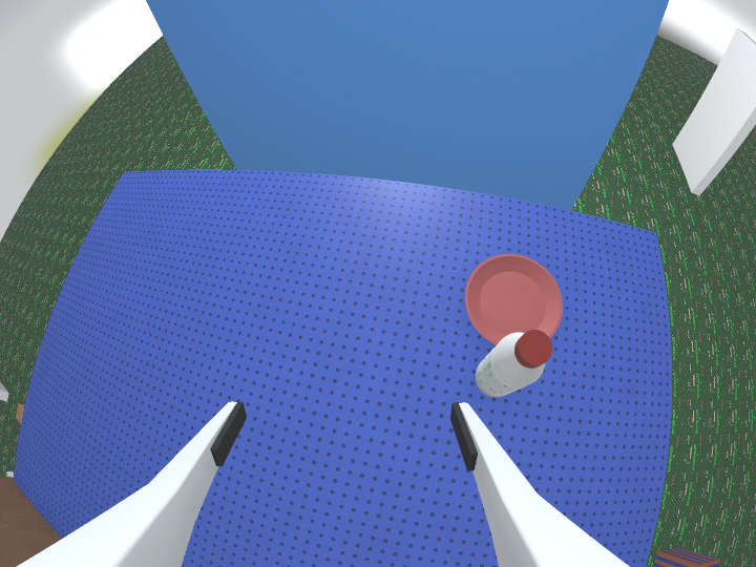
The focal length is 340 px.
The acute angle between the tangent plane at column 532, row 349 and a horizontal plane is 0°.
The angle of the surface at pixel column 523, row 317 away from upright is 90°.
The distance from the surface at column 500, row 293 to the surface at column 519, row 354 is 0.176m.
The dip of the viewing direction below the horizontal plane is 65°.
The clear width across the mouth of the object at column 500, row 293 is 0.124m.
